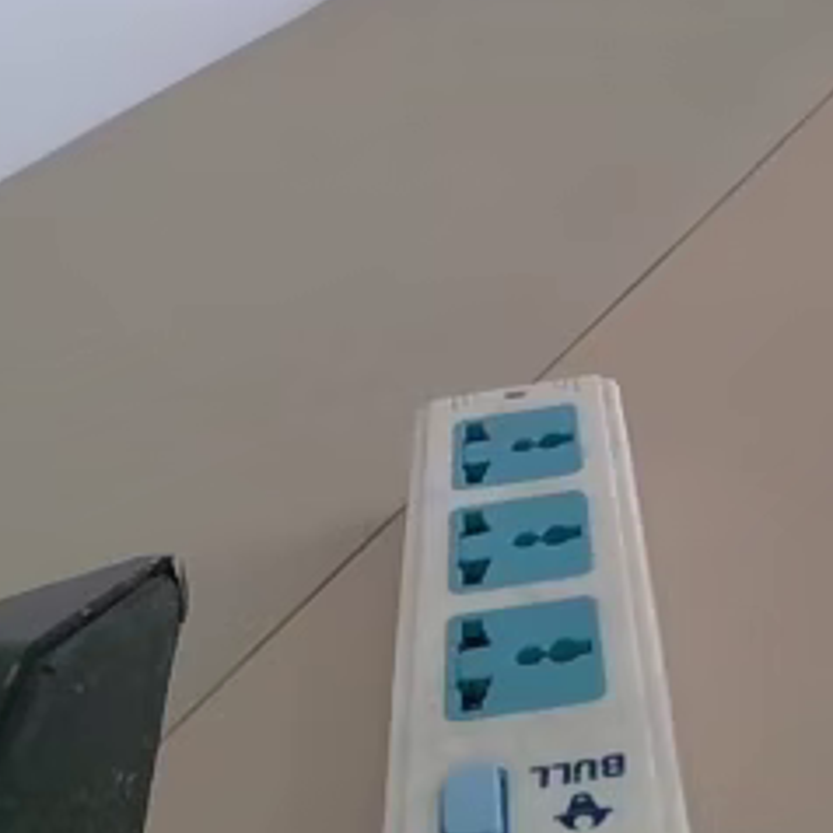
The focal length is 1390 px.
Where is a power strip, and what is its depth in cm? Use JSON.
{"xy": [540, 831], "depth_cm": 24.2}
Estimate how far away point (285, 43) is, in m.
0.831
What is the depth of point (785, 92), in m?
0.626
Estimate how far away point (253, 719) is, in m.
0.336
